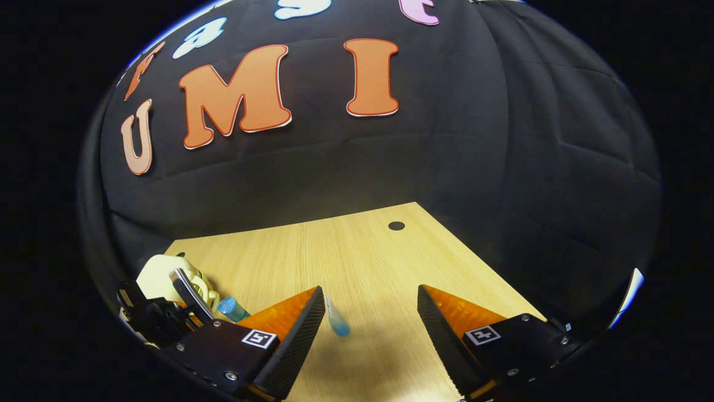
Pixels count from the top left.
Q: The spot at (x=381, y=239) closer than 70 centimetres to the lens? Write 1 for yes and 0 for no.
A: 1
Q: Work out which of the spot at (x=368, y=328) and the spot at (x=412, y=204) is closer to the camera.
A: the spot at (x=368, y=328)
Q: Find the distance between the spot at (x=360, y=168) and the spot at (x=412, y=204). Round it. Spell it out.
A: twenty-five centimetres
Q: what's the real distance the spot at (x=381, y=239) to the spot at (x=256, y=219)
Round it. Spell it out.
A: forty-two centimetres
Q: Work out how far the spot at (x=379, y=175) is from the camera's viewpoint. Round it. Spell it out.
A: sixty-four centimetres
